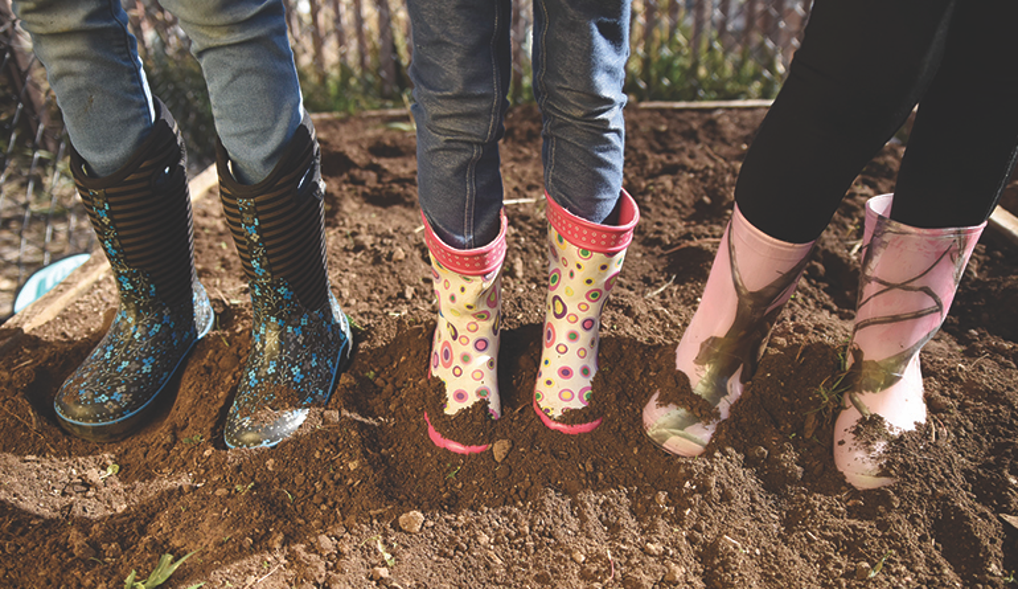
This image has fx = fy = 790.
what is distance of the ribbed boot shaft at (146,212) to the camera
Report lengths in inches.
29.0
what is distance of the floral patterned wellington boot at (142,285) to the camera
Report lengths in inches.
30.5
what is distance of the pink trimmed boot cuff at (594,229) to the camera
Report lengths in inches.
25.6
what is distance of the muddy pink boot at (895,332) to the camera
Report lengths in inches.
26.3
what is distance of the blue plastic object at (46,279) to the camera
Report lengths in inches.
39.7
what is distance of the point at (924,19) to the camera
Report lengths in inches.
19.9
